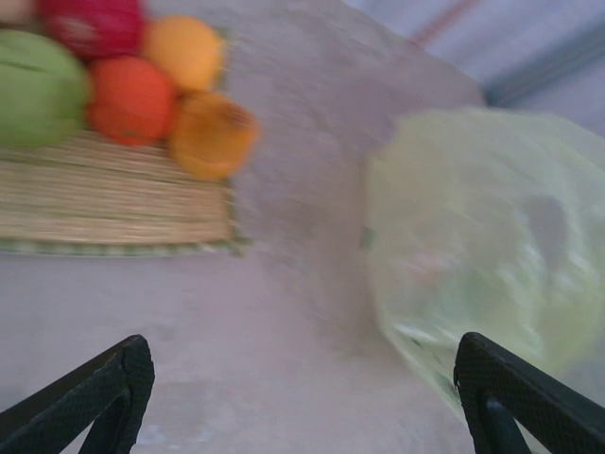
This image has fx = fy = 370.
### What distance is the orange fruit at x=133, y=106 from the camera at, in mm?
239 mm

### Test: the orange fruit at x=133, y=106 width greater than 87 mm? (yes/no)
no

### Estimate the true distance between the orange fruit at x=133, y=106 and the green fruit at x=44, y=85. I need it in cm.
5.1 cm

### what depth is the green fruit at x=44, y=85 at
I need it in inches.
7.8 in

